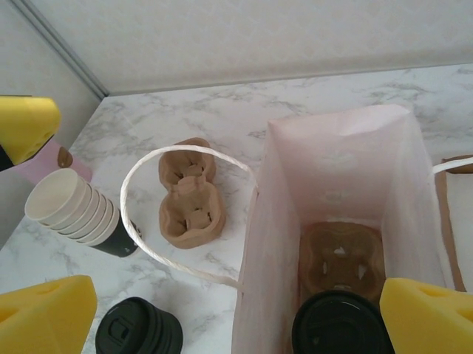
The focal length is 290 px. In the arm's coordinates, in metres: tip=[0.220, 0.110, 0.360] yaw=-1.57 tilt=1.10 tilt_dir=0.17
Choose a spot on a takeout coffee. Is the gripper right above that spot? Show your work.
Takeout coffee: at (339, 326)
Where the gripper would land: below the image
Error right in the image ≈ 0.025 m
Error up in the image ≈ 0.023 m
Image right, in the arm's axes = (cos(yaw), sin(yaw)) = (cos(-1.57), sin(-1.57)) = (0.001, -1.000)
Image up, in the arm's axes = (-sin(yaw), cos(yaw)) = (1.000, 0.001)
Move = error right × image right + error up × image up = 0.025 × (0.001, -1.000) + 0.023 × (1.000, 0.001) = (0.023, -0.025) m
Goal = tip + move = (0.220, 0.110) + (0.023, -0.025) = (0.243, 0.085) m
Distance to move = √(0.023² + (-0.025)²) = 0.034 m
Lined up (within 0.02 m)? 0.034 ≥ 0.02, so no
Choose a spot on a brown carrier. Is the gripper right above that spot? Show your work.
Brown carrier: at (341, 254)
Where the gripper would land: below the image
Error right in the image ≈ 0.044 m
Error up in the image ≈ 0.137 m
Image right, in the arm's axes = (cos(yaw), sin(yaw)) = (cos(-1.57), sin(-1.57)) = (0.001, -1.000)
Image up, in the arm's axes = (-sin(yaw), cos(yaw)) = (1.000, 0.001)
Move = error right × image right + error up × image up = 0.044 × (0.001, -1.000) + 0.137 × (1.000, 0.001) = (0.137, -0.044) m
Goal = tip + move = (0.220, 0.110) + (0.137, -0.044) = (0.357, 0.066) m
Distance to move = √(0.137² + (-0.044)²) = 0.144 m
Lined up (within 0.02 m)? 0.144 ≥ 0.02, so no
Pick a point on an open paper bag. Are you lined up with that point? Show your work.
Open paper bag: at (334, 158)
Where the gripper would land: below the image
Error right in the image ≈ 0.049 m
Error up in the image ≈ 0.153 m
Image right, in the arm's axes = (cos(yaw), sin(yaw)) = (cos(-1.57), sin(-1.57)) = (0.001, -1.000)
Image up, in the arm's axes = (-sin(yaw), cos(yaw)) = (1.000, 0.001)
Move = error right × image right + error up × image up = 0.049 × (0.001, -1.000) + 0.153 × (1.000, 0.001) = (0.153, -0.049) m
Goal = tip + move = (0.220, 0.110) + (0.153, -0.049) = (0.373, 0.061) m
Distance to move = √(0.153² + (-0.049)²) = 0.161 m
Lined up (within 0.02 m)? 0.161 ≥ 0.02, so no
